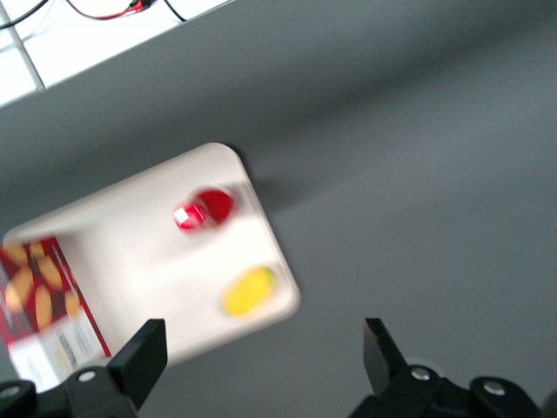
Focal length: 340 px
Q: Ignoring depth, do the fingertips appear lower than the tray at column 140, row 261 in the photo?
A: Yes.
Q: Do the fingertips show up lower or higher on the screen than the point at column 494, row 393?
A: In the image, the fingertips appear higher than the point at column 494, row 393.
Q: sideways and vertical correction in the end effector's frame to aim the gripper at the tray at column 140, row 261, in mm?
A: It's 198 millimeters to the left and 65 millimeters down in the gripper's frame.
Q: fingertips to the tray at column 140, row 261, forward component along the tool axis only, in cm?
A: 32 centimeters in the pointing direction.
